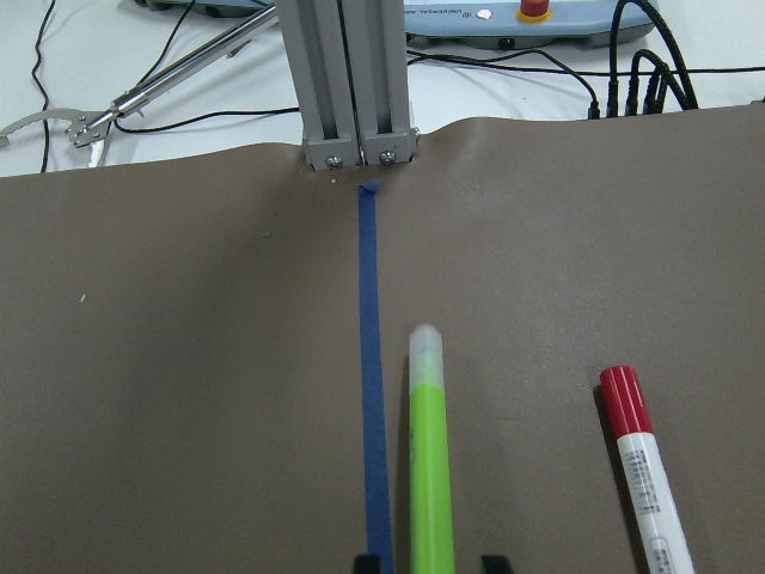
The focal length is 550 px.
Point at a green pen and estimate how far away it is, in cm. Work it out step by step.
Location: (428, 437)
Edges: (410, 450), (447, 449)
Apparent size = √((447 − 410)² + (450 − 449)²) = 37 px
Actual size ≈ 1.6 cm
Distance from the camera = focal length × actual size / apparent size = 550 × 1.6 / 37 = 23.8 cm
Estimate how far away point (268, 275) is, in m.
0.310
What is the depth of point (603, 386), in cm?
25.0
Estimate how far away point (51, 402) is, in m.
0.276
